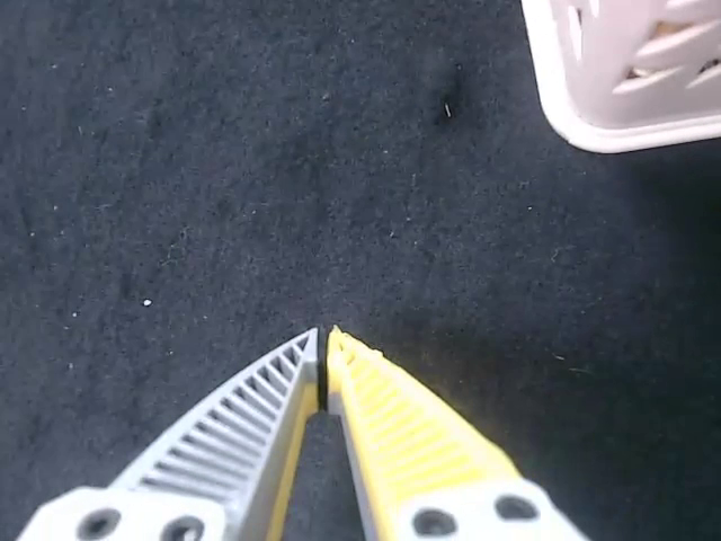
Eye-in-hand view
**Find the distance between the point at (572,85) and the camera. In centimeters, please. Reply in plain English.**
Its depth is about 14.1cm.

**Based on this photo, what's the distance between the point at (608,407) and the point at (254,18) (centimeters)? Reply in plain English.**
16.7cm or so.

**Need the closer of the point at (390,496) and the point at (608,407) to the camera. Reply in plain English.**
The point at (390,496) is nearer.

**how about the point at (254,18), is it farther than 7.8cm from the camera**
yes

**The point at (89,373) is how far from the camera (centimeters)? Reply in plain English.**
Maybe 16.3cm.

**Quick one: depth of the point at (210,85) (centimeters)? Reply in plain English.**
17.8cm.

**Give me the depth of the point at (74,162). In centimeters, please. Reply in plain English.**
Somewhere near 18.1cm.

